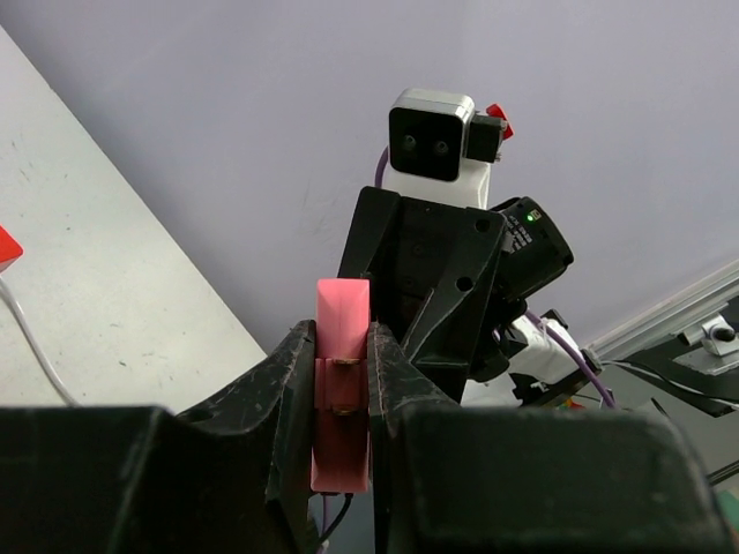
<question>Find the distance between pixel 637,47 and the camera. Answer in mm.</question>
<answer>644 millimetres.</answer>
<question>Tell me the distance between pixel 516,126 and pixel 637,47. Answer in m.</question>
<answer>0.196 metres.</answer>
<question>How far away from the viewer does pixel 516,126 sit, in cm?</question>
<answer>67.9 centimetres.</answer>
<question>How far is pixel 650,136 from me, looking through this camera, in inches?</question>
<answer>26.7 inches.</answer>
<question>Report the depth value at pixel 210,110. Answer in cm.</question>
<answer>68.3 centimetres.</answer>
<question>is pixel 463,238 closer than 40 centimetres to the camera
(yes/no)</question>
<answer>Yes.</answer>
